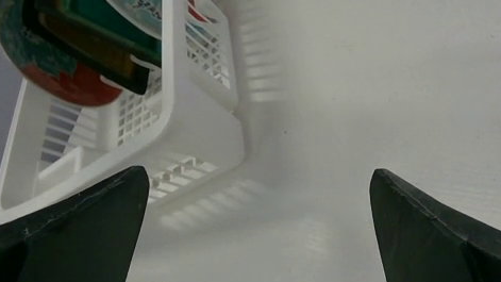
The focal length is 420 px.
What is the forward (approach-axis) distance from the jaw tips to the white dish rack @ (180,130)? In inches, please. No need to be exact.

roughly 6 in

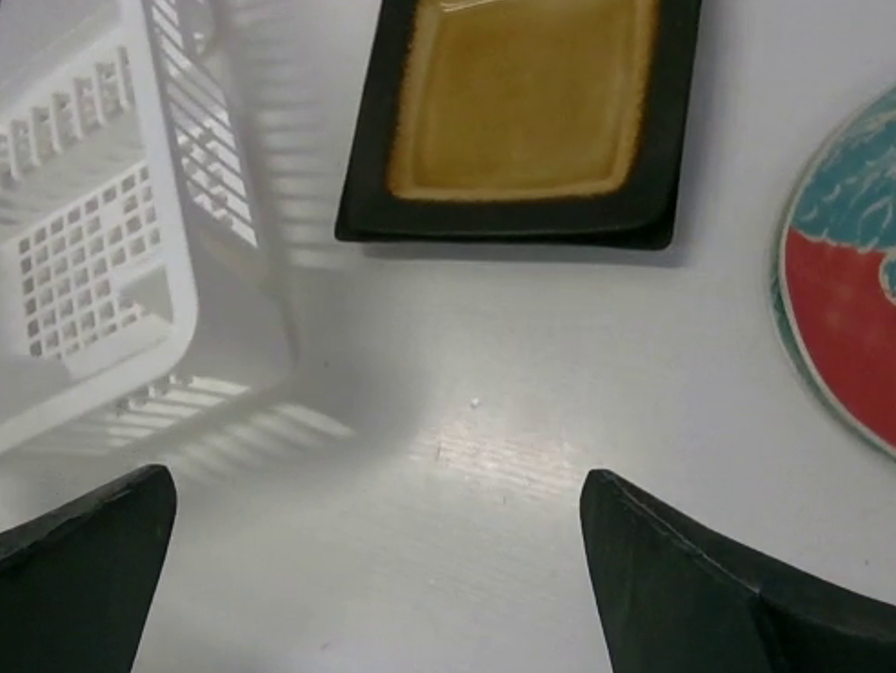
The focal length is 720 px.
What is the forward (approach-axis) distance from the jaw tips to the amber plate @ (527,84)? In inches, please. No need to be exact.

roughly 14 in

